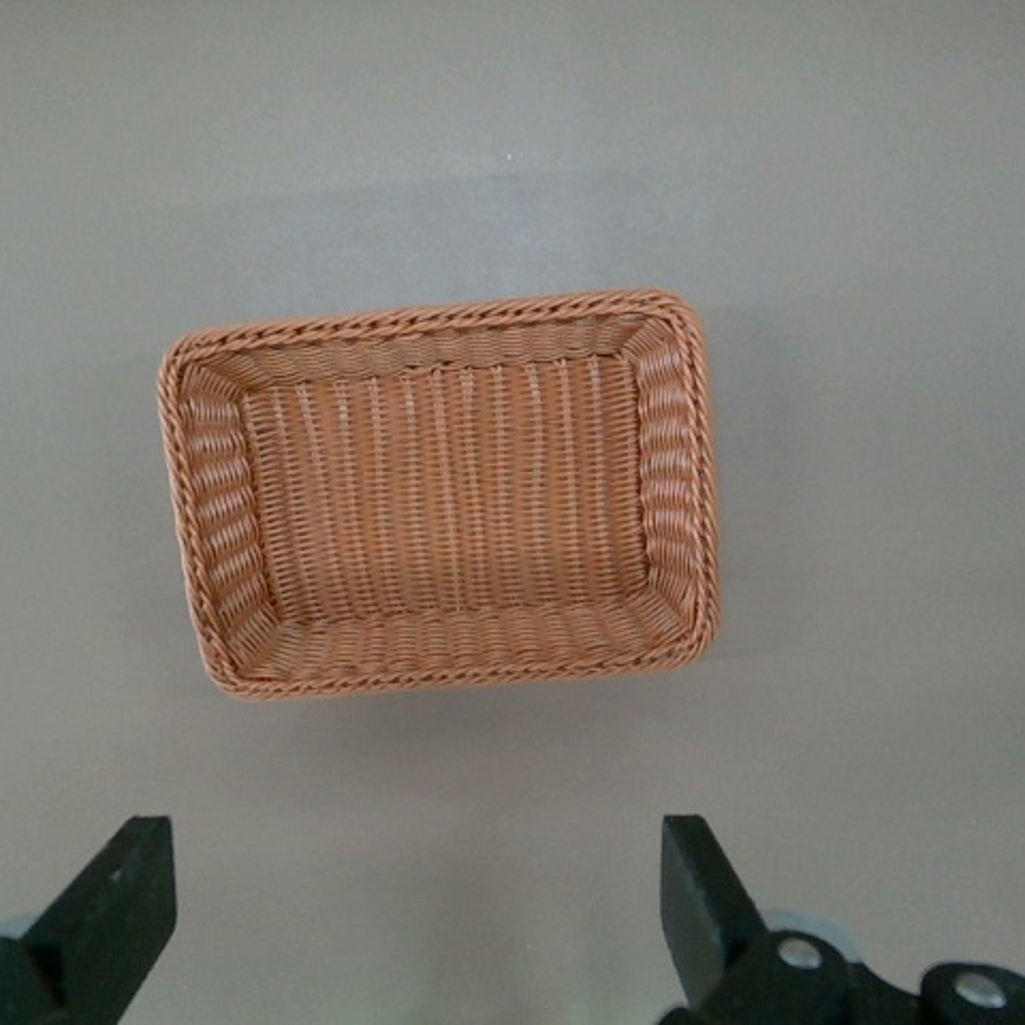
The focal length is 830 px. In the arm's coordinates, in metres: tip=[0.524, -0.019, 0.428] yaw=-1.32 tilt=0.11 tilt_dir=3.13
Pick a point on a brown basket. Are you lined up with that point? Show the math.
Brown basket: pixel (449, 492)
Going straight down, the gripper lands at: (475, 491)
Gap right in the image ≈ -0.019 m
Gap up in the image ≈ 0.000 m
Image right, in the arm's axes = (cos(yaw), sin(yaw)) = (cos(-1.32), sin(-1.32)) = (0.248, -0.969)
Image up, in the arm's axes = (-sin(yaw), cos(yaw)) = (0.969, 0.248)
Move = gap right · image right + gap up · image up = -0.019 · (0.248, -0.969) + 0.000 · (0.969, 0.248) = (-0.005, 0.018) m
New position = tip + move = (0.524, -0.019) + (-0.005, 0.018) = (0.519, -0.001) m
Length of the move = √((-0.005)² + 0.018²) = 0.019 m
Lined up (within 0.02 m)? 0.019 < 0.02, so yes
